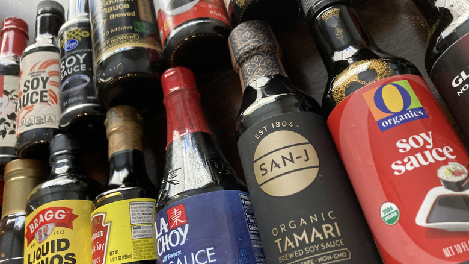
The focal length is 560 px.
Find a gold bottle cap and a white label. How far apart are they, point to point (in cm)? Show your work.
Gold bottle cap: pixel (123, 129), depth ≈ 48.6 cm
White label: pixel (38, 92), depth ≈ 54.5 cm
Gap across the image ≈ 10.1 cm
Depth gap = 54.5 - 48.6 = 5.9 cm
Straight-line distance = √(gap across the image² + depth gap²) = √(10.1² + 5.9²) = 11.7 cm
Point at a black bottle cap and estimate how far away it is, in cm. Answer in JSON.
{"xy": [64, 144], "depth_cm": 50.6}
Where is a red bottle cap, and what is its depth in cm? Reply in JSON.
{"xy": [182, 103], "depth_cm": 45.9}
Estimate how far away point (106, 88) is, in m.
0.473
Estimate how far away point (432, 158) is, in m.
0.340
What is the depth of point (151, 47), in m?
0.484
